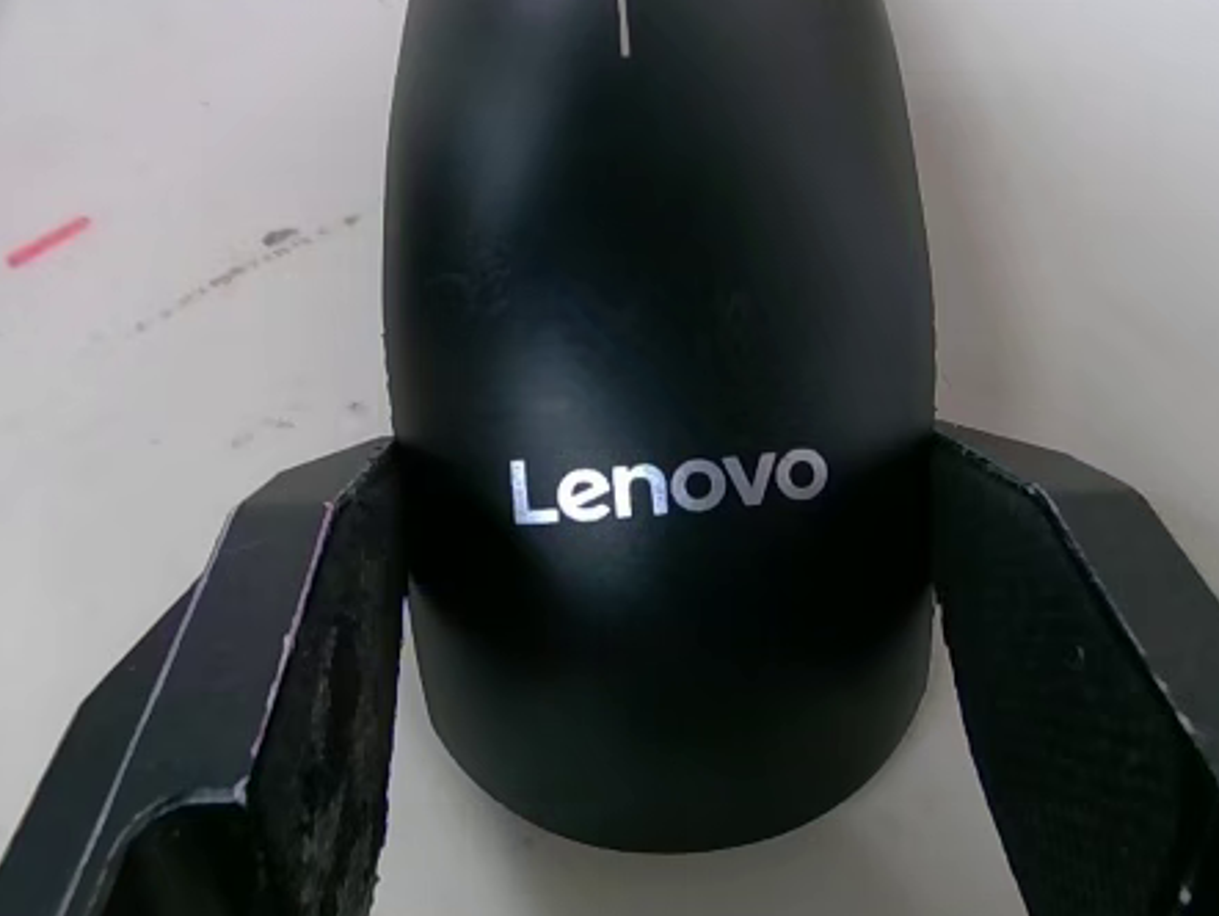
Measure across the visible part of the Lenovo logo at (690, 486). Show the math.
Physical size ≈ 2.6 cm
Endpoints: (514, 493), (825, 481)
Apparent size = sqrt((825 - 514)^2 + (493 - 481)^2) = 311 px
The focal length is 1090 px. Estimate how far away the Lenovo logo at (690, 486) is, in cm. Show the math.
Distance = focal length * physical size / apparent size = 1090 * 2.6 / 311 = 9.1 cm
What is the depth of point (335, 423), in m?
0.125
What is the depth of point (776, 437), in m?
0.089
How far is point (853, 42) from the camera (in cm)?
11.0
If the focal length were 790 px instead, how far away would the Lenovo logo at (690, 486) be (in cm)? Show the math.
Distance = focal length * physical size / apparent size = 790 * 2.6 / 311 = 6.6 cm
